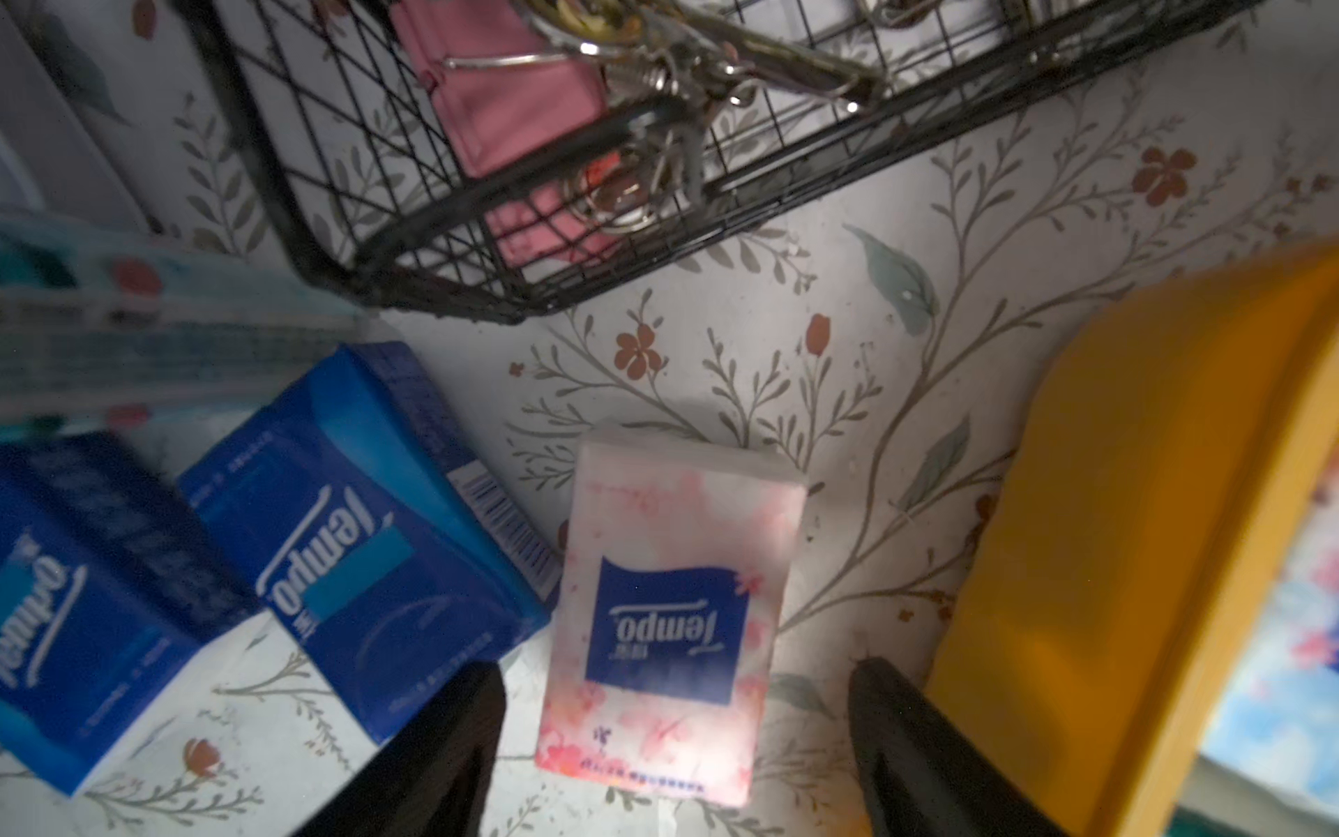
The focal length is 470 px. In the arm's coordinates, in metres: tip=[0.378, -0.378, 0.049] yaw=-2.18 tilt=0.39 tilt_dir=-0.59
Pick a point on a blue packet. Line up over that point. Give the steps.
Blue packet: pixel (356, 513)
Spot straight below the gripper: (667, 661)
Error right in the picture ≈ -0.068 m
Error up in the picture ≈ 0.031 m
Picture right, in the arm's axes = (cos(yaw), sin(yaw)) = (cos(-2.18), sin(-2.18)) = (-0.572, -0.820)
Picture up, in the arm's axes = (-sin(yaw), cos(yaw)) = (0.820, -0.572)
Move = error right * picture right + error up * picture up = -0.068 * (-0.572, -0.820) + 0.031 * (0.820, -0.572) = (0.064, 0.038) m
Target = tip + move = (0.378, -0.378) + (0.064, 0.038) = (0.442, -0.340) m
Length of the move = sqrt(0.064^2 + 0.038^2) = 0.074 m
Lined up to begin with (within 0.02 m)? 0.074 >= 0.02, so no
